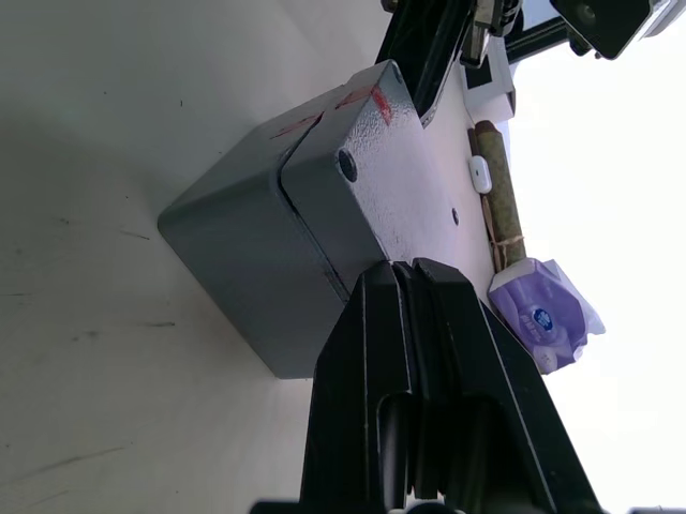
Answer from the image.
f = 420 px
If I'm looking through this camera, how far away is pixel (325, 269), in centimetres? Estimated at 9.9 centimetres.
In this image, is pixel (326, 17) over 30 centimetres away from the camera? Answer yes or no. No.
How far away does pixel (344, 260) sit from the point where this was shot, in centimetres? Around 9.7 centimetres.
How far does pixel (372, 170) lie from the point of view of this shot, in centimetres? Maybe 10.0 centimetres.
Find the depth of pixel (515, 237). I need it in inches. About 25.2 inches.
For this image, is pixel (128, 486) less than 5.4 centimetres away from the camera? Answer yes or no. No.
